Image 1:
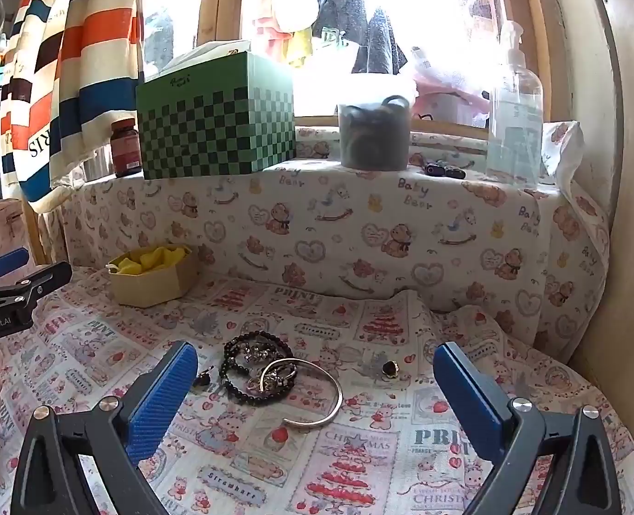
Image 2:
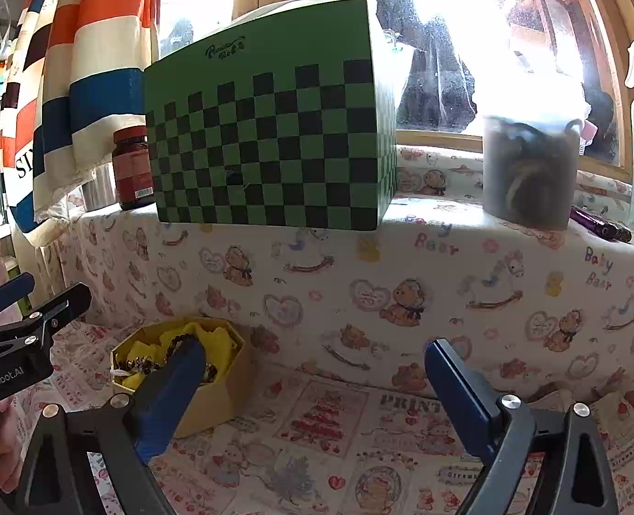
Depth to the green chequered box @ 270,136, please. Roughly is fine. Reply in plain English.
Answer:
Depth: 6 inches.
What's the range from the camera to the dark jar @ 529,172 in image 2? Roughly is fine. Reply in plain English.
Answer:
About 6 inches.
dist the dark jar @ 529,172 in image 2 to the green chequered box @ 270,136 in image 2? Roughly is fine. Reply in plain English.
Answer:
About 7 inches apart.
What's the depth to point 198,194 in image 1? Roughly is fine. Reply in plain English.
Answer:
Roughly 13 inches.
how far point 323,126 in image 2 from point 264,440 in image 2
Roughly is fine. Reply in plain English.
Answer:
roughly 8 inches
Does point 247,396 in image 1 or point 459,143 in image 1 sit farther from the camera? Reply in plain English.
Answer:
That would be point 459,143 in image 1.
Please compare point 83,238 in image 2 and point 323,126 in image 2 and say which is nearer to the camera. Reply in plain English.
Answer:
Point 323,126 in image 2, I think.
